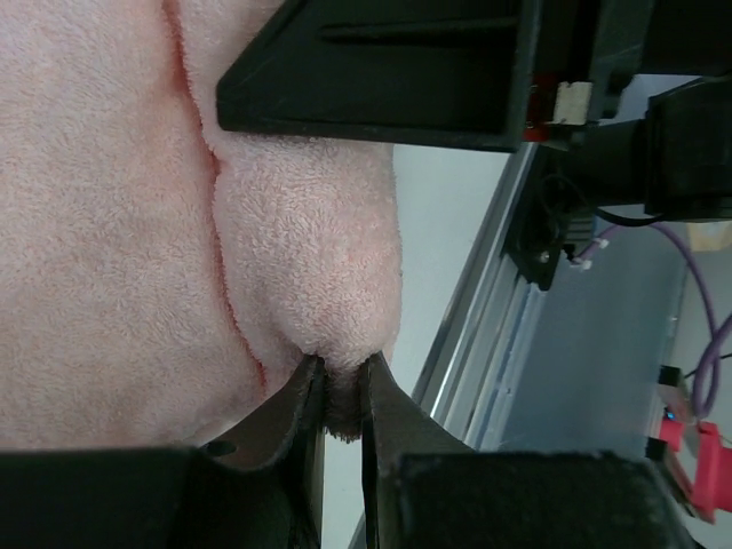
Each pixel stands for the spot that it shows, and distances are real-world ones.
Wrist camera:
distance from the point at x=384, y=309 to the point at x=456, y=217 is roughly 6.4in
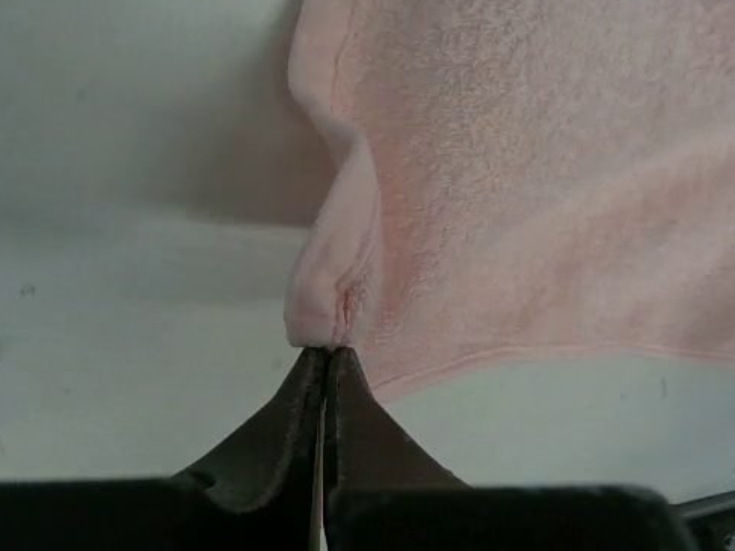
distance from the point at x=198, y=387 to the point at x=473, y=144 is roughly 5.2in
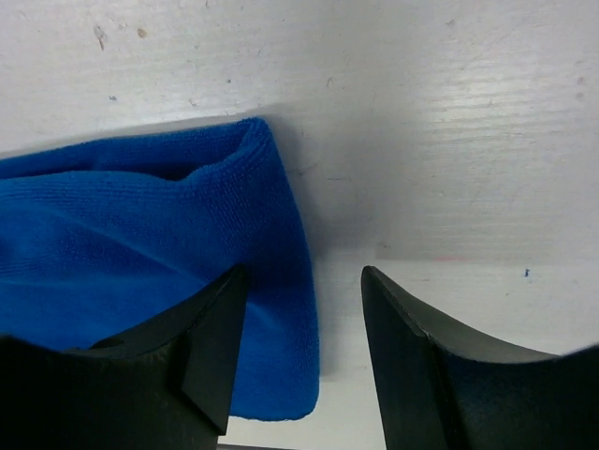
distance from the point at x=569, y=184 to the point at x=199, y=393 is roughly 5.5in
